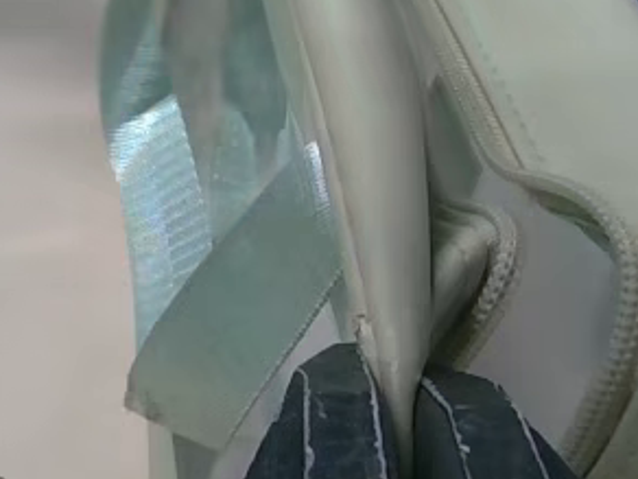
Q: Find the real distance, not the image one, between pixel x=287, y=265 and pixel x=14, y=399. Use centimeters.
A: Roughly 16.1 cm
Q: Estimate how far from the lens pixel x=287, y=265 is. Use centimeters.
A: Roughly 11.4 cm
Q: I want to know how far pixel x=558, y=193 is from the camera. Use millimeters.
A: Roughly 107 mm
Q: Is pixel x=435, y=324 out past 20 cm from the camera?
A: Nope
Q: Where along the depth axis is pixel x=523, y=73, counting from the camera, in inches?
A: Roughly 5.1 in
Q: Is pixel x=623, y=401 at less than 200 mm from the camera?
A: Yep
